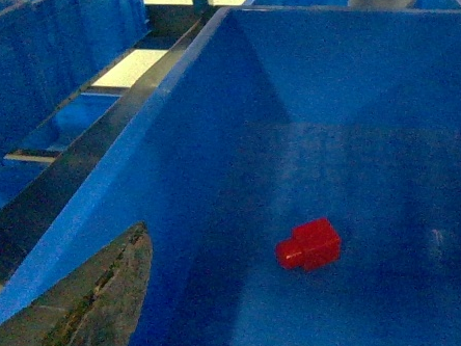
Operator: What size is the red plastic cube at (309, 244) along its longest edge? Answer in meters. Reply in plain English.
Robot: The maximum extent of the red plastic cube at (309, 244) is roughly 0.062 m.
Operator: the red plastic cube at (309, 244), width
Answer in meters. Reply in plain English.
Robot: The real width of the red plastic cube at (309, 244) is roughly 0.044 m.
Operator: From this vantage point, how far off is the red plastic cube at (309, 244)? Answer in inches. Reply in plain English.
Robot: The red plastic cube at (309, 244) sits 15.5 in from the camera.
